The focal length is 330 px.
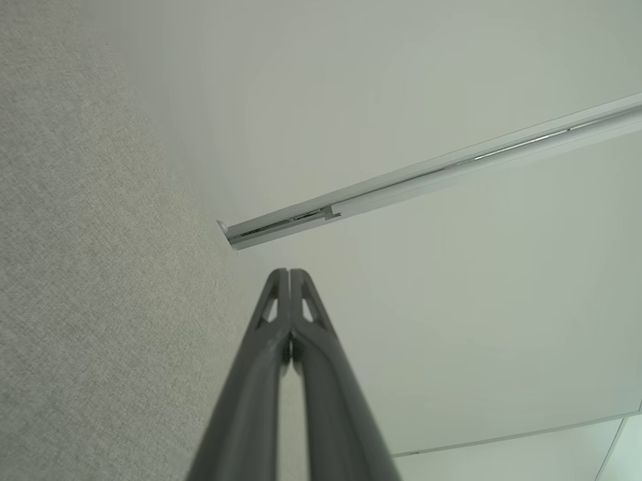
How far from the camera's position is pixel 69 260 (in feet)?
0.586

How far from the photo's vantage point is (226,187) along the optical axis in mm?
727

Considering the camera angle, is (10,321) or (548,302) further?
(548,302)

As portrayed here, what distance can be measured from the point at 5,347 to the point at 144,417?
0.093 metres

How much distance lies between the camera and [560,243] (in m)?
0.816

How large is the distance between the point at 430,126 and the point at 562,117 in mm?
262

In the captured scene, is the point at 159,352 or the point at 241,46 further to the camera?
the point at 241,46

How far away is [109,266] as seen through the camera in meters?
0.207

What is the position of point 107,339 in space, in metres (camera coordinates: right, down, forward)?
(-0.129, 0.060, 0.186)

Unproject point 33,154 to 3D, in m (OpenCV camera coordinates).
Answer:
(-0.168, -0.051, 0.179)

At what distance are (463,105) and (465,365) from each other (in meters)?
0.760

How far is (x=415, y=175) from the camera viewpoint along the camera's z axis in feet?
2.407

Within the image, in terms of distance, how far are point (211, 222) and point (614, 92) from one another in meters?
0.801

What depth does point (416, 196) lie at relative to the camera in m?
0.745

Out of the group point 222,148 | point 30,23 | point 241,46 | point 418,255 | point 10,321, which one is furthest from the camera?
point 418,255

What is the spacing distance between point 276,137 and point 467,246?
1.685 feet

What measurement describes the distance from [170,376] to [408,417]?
1.133m

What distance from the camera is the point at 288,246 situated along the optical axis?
0.794m

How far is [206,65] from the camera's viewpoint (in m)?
0.606

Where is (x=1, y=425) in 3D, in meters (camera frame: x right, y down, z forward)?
(-0.136, 0.079, 0.122)

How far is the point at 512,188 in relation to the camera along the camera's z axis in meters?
0.742

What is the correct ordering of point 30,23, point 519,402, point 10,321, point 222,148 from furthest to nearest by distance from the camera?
point 519,402
point 222,148
point 30,23
point 10,321
